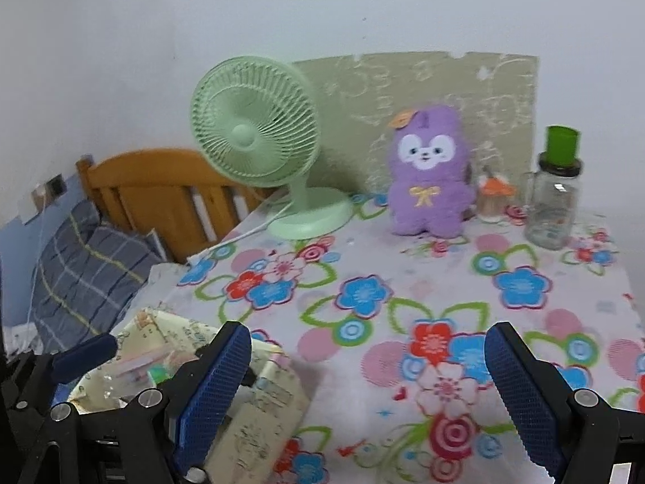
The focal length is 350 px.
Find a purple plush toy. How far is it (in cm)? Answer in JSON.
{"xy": [430, 195], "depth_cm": 53.3}
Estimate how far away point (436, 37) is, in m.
0.510
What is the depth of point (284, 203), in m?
0.682
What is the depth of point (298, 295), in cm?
47.9
